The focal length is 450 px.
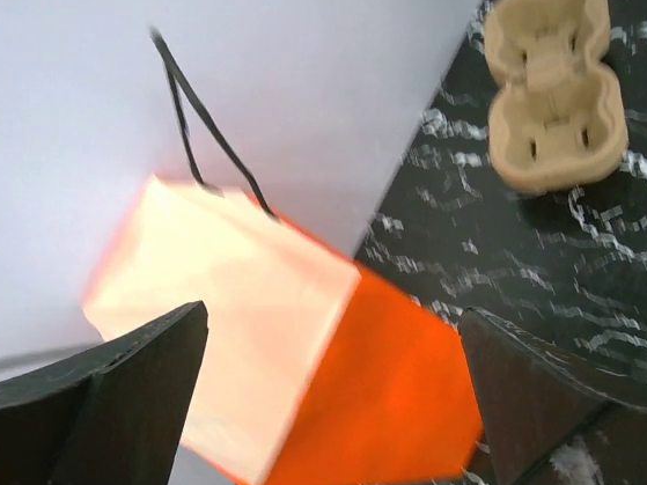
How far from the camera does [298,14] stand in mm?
389

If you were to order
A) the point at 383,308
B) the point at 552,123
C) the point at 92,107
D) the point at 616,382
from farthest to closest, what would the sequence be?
the point at 552,123
the point at 92,107
the point at 383,308
the point at 616,382

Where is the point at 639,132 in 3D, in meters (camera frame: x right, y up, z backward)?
(0.287, 0.100, -0.401)

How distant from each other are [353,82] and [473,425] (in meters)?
0.340

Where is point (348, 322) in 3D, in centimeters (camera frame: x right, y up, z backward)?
(1.2, -3.6, -20.1)

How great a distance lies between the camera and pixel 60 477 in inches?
2.85

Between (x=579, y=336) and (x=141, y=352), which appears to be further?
(x=579, y=336)

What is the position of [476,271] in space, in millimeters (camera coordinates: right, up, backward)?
(153, -29, -444)

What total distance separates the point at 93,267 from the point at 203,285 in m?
0.126

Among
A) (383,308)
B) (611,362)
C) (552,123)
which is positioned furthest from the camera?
(552,123)

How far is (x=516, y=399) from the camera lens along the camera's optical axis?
0.333 feet

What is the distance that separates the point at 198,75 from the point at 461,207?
28.9cm

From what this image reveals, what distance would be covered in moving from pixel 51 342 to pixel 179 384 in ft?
0.841

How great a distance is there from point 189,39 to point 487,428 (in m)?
0.323

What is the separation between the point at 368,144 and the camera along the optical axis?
501mm

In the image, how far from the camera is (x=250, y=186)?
0.409m

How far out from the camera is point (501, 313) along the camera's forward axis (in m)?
0.415

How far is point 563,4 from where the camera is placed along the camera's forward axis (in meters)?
0.436

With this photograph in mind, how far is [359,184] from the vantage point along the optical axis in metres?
0.511

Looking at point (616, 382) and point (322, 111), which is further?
point (322, 111)

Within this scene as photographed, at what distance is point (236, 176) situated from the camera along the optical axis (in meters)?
0.396

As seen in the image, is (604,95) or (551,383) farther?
(604,95)

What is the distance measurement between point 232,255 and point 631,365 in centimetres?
32.0
